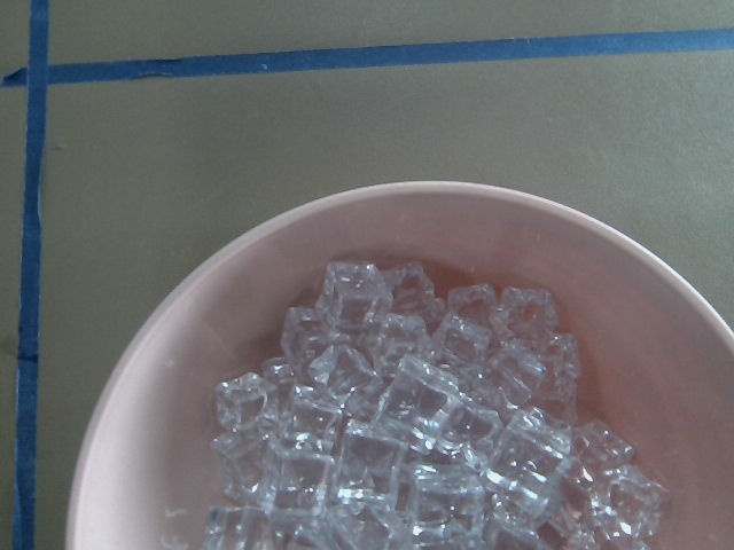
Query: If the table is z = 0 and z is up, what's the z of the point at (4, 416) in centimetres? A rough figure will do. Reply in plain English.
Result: It's 0 centimeters up.
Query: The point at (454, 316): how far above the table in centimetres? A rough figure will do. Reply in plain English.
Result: It's 4 centimeters up.
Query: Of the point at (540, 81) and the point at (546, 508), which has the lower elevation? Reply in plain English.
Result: It's the point at (540, 81).
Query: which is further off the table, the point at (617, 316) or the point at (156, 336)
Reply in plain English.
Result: The point at (156, 336) is higher.
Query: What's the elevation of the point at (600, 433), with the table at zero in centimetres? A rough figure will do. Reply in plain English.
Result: It's 4 centimeters up.
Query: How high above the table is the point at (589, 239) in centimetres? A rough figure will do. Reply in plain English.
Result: It's 10 centimeters up.
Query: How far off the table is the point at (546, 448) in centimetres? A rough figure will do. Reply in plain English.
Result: It's 6 centimeters up.
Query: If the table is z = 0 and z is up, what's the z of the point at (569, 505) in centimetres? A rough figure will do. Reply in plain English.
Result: It's 4 centimeters up.
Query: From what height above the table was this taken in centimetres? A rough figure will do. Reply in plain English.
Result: It's 25 centimeters up.
